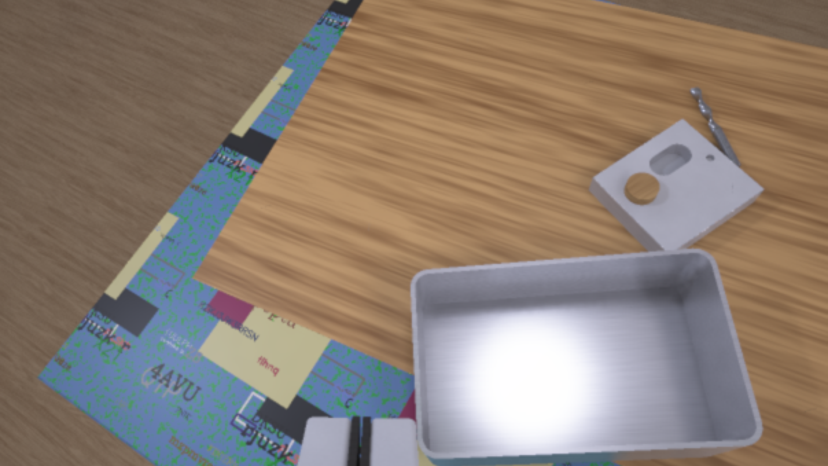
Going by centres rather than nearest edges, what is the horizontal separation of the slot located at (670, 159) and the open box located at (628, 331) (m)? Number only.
0.180

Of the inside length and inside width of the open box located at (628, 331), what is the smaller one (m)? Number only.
0.110

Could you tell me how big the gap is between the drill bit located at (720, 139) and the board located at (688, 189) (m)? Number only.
0.006

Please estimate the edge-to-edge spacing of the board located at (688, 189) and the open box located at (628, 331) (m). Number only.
0.015

